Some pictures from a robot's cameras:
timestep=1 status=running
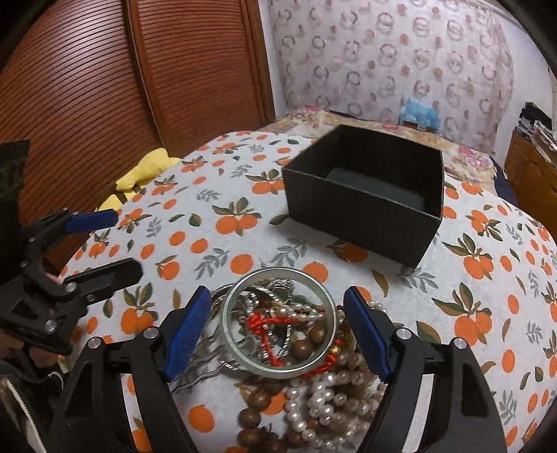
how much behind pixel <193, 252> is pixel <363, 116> 59.4 inches
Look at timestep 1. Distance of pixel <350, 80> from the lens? 59.3 inches
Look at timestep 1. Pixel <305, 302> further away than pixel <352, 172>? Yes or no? no
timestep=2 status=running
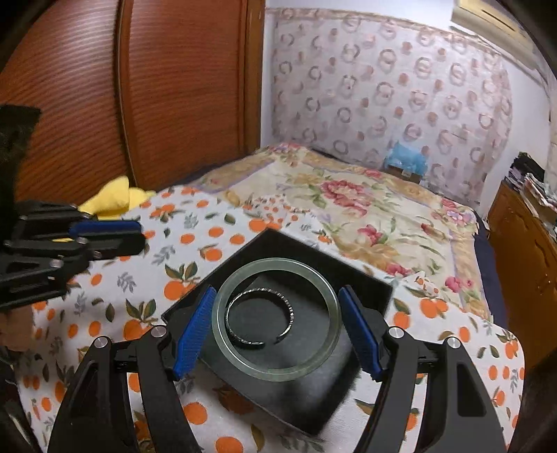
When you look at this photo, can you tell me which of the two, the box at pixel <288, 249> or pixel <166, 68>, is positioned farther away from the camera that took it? pixel <166, 68>
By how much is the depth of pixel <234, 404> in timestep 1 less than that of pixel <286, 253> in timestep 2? 3.8 inches
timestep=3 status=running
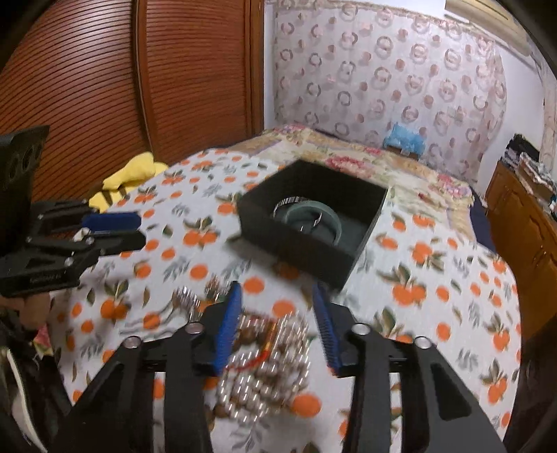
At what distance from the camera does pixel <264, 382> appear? 5.0 inches
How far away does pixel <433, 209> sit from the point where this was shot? 30.8 inches
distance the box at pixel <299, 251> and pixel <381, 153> 50.4 inches
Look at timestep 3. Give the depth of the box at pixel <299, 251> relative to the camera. 7.7 inches
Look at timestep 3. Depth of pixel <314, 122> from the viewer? 77.4 inches
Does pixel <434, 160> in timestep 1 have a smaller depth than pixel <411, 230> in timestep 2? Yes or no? yes
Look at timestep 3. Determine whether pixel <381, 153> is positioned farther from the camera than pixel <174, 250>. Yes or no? yes
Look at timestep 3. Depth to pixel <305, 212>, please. 10.7 inches
